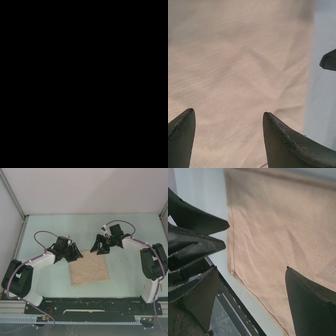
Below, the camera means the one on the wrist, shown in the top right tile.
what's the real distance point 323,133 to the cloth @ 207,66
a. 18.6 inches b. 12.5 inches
b
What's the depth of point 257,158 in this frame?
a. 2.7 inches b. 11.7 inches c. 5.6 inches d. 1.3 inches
b
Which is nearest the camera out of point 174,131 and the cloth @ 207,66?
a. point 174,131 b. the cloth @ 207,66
a
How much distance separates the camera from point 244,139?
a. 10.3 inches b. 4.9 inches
a
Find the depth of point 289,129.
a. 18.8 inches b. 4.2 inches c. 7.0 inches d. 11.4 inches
b
